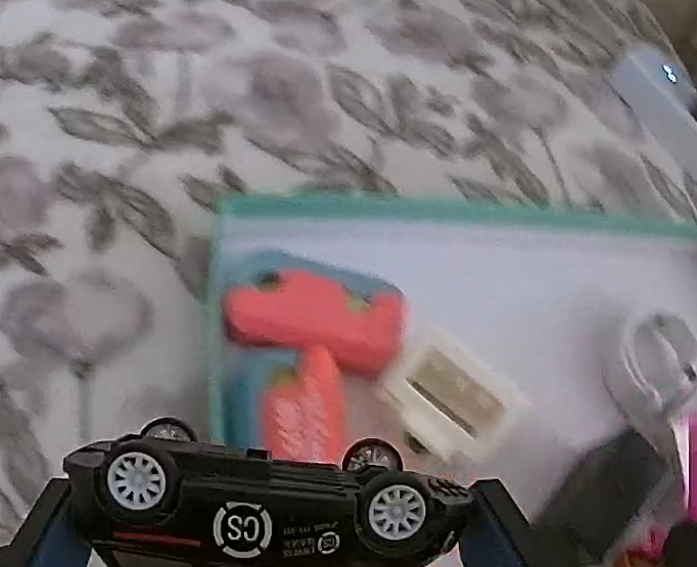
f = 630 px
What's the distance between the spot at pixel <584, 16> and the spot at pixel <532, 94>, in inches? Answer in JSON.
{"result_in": 5.7}
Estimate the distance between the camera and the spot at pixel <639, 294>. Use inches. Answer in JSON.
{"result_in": 12.6}
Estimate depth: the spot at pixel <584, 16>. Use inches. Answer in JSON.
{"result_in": 18.2}
